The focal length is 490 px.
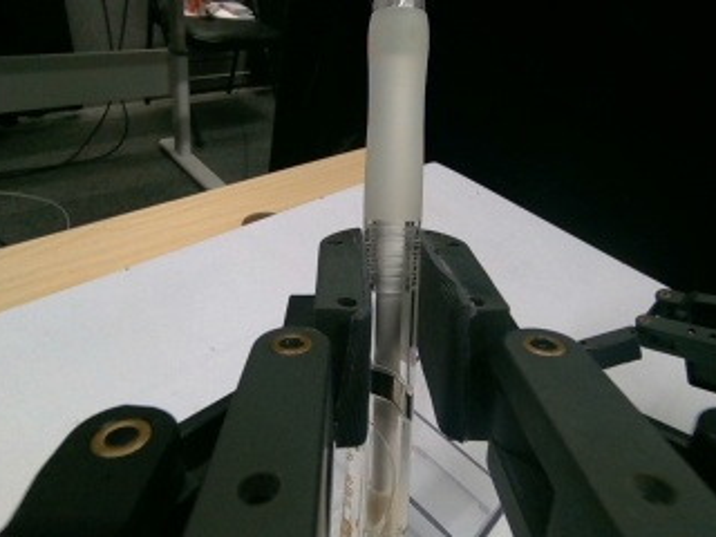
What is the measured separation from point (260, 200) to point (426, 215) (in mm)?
174

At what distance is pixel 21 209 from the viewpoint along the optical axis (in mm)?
1407

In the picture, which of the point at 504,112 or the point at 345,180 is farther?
the point at 504,112

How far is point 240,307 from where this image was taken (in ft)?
1.167

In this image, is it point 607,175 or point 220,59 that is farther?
point 220,59

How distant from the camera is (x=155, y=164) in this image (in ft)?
5.655

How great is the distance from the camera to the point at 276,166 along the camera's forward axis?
151.0cm

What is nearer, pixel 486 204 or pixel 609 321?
pixel 609 321

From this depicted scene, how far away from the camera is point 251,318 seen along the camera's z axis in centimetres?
34.8

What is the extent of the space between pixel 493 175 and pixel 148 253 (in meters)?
0.711

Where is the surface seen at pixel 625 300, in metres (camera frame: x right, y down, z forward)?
(0.249, 0.030, 0.452)

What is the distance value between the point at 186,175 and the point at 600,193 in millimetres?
1362

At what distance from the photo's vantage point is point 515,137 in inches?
34.51

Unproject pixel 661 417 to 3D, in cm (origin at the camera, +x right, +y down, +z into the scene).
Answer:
(21.7, 10.7, 34.6)

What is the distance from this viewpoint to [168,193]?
1596 millimetres

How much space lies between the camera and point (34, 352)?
296 mm

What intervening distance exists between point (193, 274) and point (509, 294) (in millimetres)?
265

